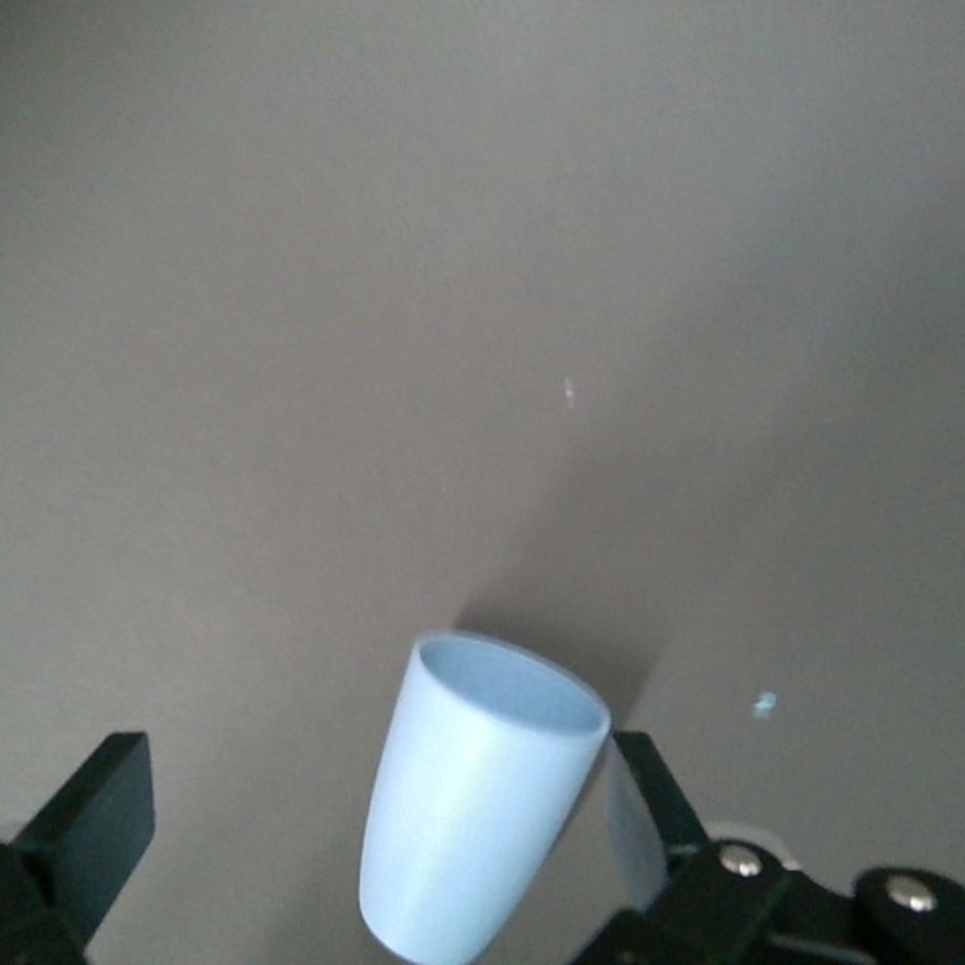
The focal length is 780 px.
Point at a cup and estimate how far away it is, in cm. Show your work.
Pixel: (481, 815)
Edges: (378, 772), (556, 840)
Size in pixels = √((556 − 378)² + (840 − 772)²) = 191 px
Physical size ≈ 6.6 cm
Depth = focal length × physical size / size in pixels = 780 × 6.6 / 191 = 27.0 cm
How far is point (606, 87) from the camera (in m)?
0.323
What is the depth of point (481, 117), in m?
0.326
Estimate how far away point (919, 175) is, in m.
0.317
